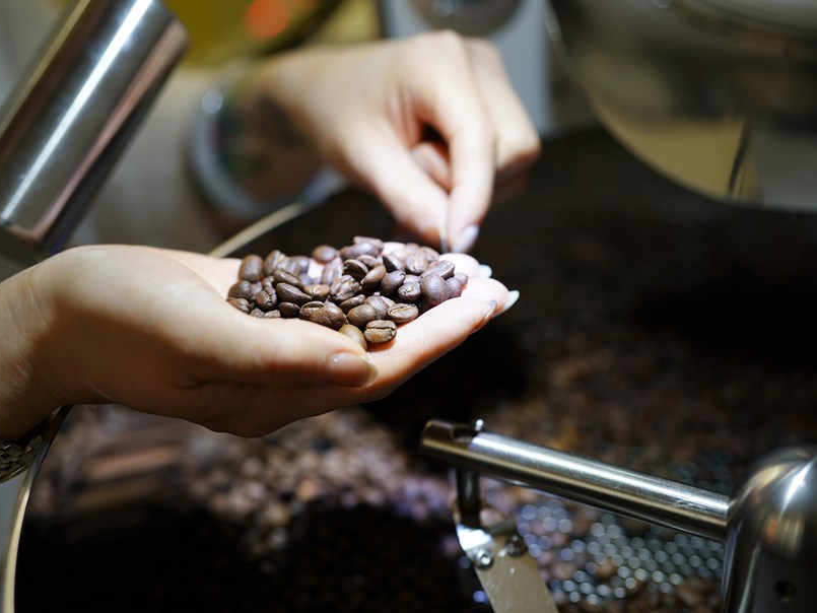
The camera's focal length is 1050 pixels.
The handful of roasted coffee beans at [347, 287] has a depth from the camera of 35cm.
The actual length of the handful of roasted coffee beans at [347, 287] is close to 8cm.
